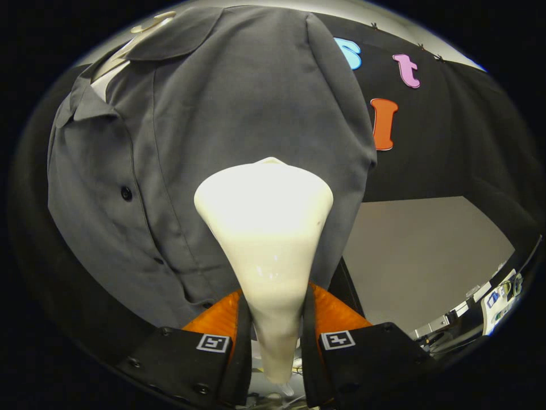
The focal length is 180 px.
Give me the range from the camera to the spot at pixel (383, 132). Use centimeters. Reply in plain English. The spot at pixel (383, 132) appears at a camera distance of 74.0 cm.
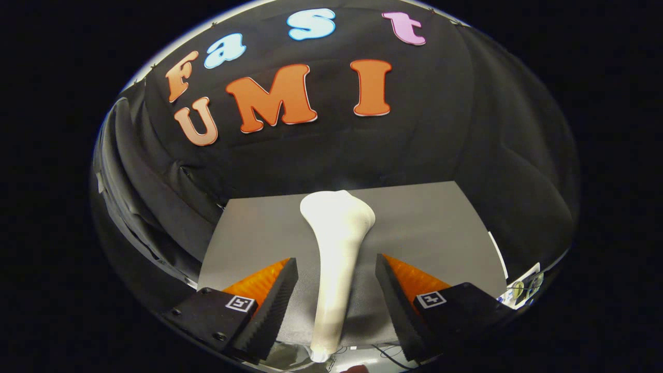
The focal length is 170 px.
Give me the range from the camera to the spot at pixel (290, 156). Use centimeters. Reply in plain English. The spot at pixel (290, 156) appears at a camera distance of 81.5 cm.
